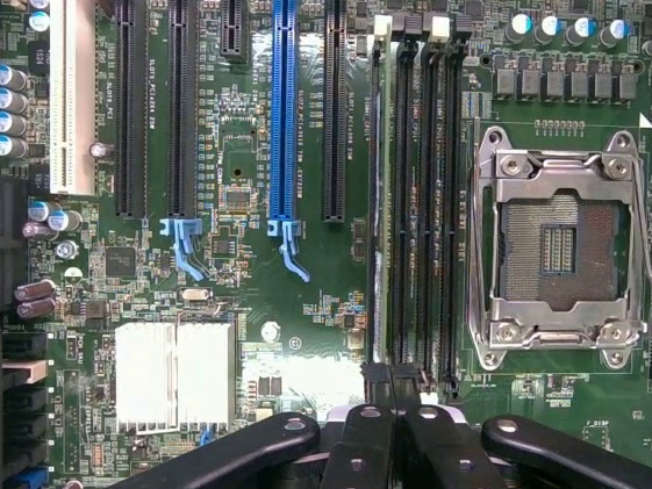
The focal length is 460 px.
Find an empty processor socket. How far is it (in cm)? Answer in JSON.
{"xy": [564, 249], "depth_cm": 19.4}
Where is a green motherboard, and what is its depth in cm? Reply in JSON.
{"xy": [243, 300], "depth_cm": 19.0}
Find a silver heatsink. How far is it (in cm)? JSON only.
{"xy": [174, 376], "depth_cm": 18.1}
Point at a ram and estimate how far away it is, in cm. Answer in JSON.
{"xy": [385, 200], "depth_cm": 18.9}
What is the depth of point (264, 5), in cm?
18.8
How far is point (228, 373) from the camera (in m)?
0.184
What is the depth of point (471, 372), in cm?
19.6
